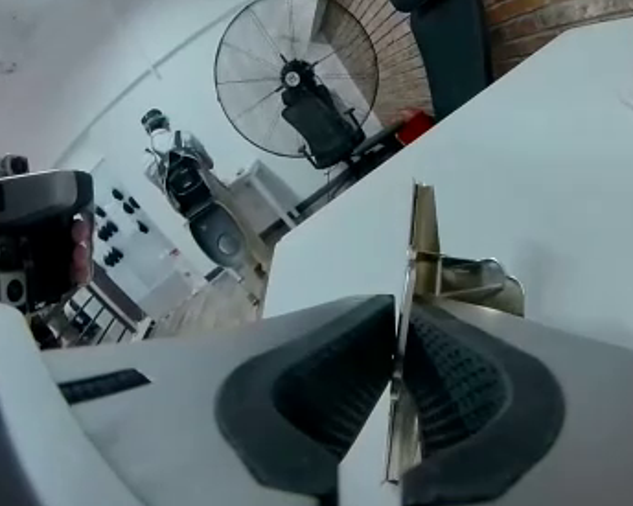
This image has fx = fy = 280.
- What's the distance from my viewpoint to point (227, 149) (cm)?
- Relative to the camera, point (227, 149) sits at a depth of 287.4 cm.
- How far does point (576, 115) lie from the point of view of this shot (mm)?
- Point (576, 115) appears at a camera distance of 194 mm.
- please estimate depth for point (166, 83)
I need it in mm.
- From where the picture was taken, point (166, 83) is about 2532 mm away.
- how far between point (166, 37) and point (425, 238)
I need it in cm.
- From point (166, 37) to point (425, 238) it is 346.0 cm.
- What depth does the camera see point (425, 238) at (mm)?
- Point (425, 238) sits 107 mm from the camera.
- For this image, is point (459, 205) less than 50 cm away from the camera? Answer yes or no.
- yes
